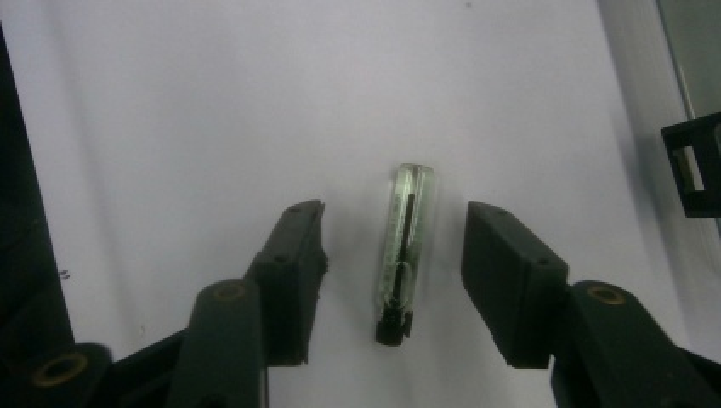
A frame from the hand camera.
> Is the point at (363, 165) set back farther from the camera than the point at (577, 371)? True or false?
True
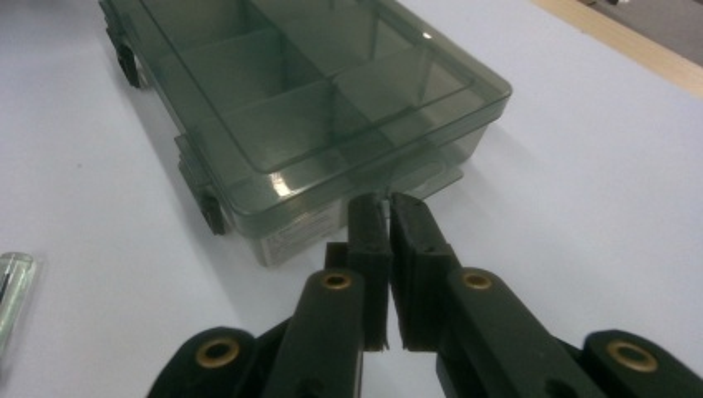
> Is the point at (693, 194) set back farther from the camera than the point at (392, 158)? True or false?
True
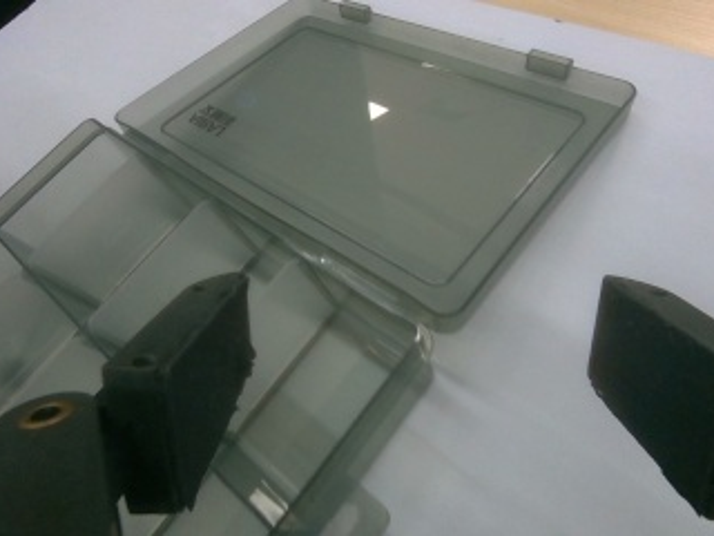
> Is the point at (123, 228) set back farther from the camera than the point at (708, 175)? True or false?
True
